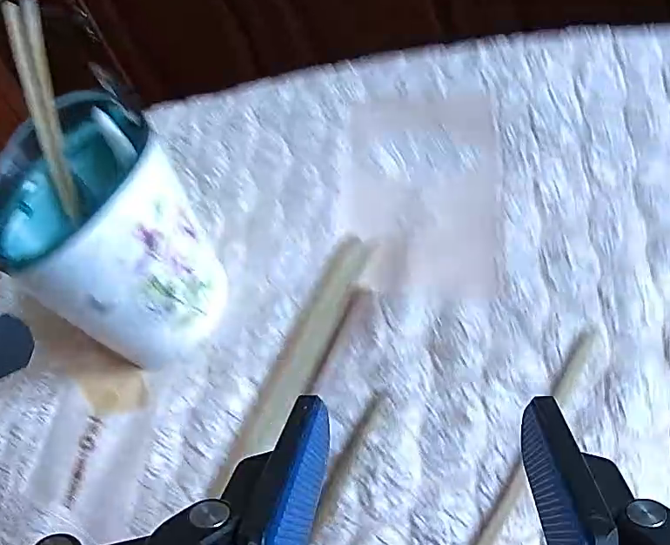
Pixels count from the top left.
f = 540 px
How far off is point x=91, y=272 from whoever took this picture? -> 25.2 centimetres
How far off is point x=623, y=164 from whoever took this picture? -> 26.4 centimetres
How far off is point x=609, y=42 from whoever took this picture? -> 27.6 centimetres
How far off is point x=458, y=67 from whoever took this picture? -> 31.6 centimetres
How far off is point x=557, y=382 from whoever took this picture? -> 21.7 centimetres
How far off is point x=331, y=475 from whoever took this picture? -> 23.3 centimetres
